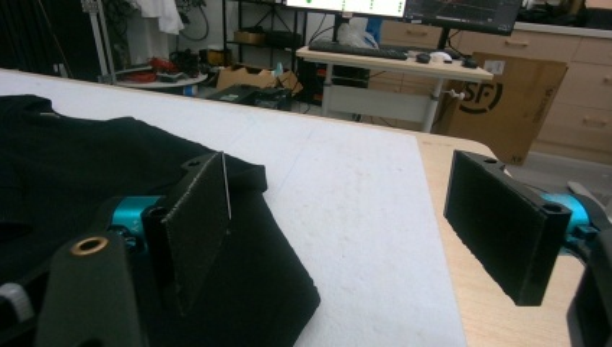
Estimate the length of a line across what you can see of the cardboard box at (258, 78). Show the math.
Physical span ~ 66.0 cm
Opposite edges: (220, 76), (298, 81)
Span in pixels = sqrt((298 - 220)**2 + (81 - 76)**2) = 78 px
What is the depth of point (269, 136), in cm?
35.4
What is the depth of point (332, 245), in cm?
20.1
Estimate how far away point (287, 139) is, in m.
0.350
